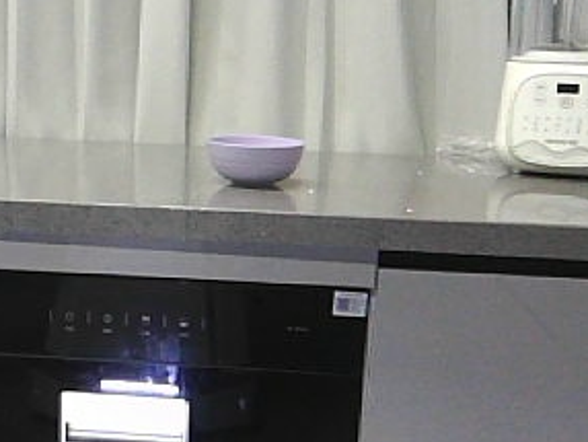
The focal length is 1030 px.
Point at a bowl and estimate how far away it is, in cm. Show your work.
Location: (251, 159)
Edges: (210, 159), (299, 159)
Size in the image = 299 - 210 = 89 px
Actual size ≈ 11.4 cm
Depth = focal length × actual size / size in the image = 1030 × 11.4 / 89 = 131.9 cm
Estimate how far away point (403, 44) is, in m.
1.723
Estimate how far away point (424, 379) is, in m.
1.233
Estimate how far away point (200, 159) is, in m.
1.598
